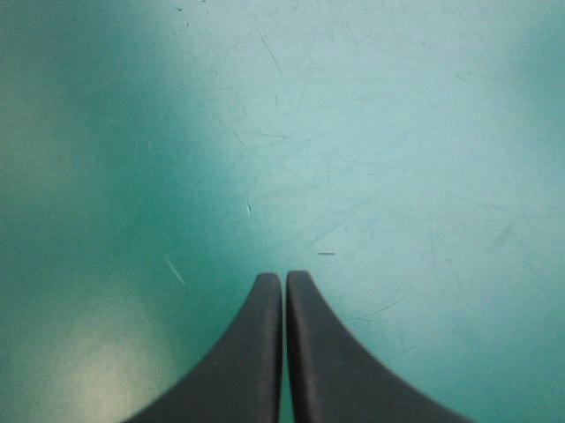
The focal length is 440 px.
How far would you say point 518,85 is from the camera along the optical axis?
0.883 ft

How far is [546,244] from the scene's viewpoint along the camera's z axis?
0.247 metres

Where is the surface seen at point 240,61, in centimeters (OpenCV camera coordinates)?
(-2.4, -8.2, 27.7)

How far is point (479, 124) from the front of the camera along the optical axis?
0.264 metres

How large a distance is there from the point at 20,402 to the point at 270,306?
21.1 cm

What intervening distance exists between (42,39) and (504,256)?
0.310 m

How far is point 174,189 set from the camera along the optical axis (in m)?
0.258

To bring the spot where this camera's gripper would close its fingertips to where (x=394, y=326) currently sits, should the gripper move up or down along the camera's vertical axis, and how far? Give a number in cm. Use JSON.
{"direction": "down", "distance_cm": 4.3}

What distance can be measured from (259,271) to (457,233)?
114 mm

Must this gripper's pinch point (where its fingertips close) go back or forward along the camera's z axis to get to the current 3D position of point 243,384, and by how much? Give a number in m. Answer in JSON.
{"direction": "back", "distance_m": 0.052}

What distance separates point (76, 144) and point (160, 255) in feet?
0.283

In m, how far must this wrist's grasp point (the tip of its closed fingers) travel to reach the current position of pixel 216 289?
0.132

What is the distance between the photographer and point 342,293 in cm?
24.3

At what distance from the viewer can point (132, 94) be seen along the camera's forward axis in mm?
273

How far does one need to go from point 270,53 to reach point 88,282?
0.175 m

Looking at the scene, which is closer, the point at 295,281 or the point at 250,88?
the point at 295,281

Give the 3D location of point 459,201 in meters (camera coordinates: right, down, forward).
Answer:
(0.104, 0.007, 0.254)

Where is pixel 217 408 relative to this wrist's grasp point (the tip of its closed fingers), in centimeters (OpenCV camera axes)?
(-1.0, -0.1, -5.9)

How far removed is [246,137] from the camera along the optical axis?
0.869ft

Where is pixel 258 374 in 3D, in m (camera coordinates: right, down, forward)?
(-0.003, 0.030, 0.071)

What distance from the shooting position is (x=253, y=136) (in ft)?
0.870

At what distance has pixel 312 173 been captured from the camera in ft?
0.851

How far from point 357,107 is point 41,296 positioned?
21.2 cm

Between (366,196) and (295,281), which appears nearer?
(295,281)

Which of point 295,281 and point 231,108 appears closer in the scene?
point 295,281
